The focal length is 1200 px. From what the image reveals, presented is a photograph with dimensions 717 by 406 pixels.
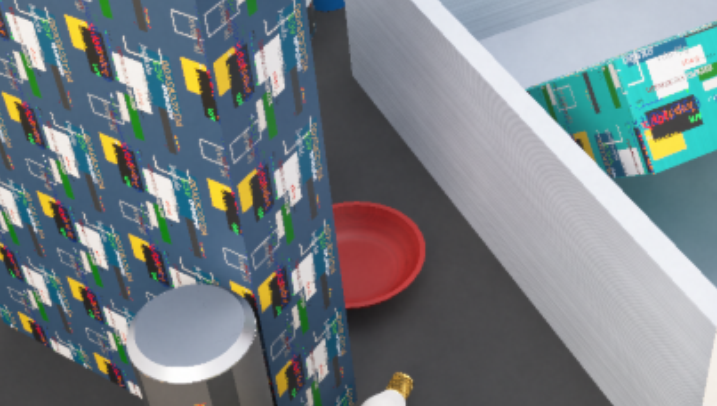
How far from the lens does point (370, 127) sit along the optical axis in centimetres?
78.2

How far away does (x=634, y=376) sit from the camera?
1.868 ft

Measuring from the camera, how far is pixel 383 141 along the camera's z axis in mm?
770

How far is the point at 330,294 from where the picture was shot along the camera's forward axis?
1.812 feet

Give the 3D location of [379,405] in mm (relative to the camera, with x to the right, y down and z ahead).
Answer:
(10, 98, 585)

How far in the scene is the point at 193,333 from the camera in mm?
482

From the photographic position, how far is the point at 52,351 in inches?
26.01

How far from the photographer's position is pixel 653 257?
51.2cm

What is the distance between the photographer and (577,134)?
2.082 ft

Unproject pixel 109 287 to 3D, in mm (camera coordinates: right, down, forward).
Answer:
(-118, 40, 571)

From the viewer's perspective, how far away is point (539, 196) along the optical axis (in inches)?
23.60
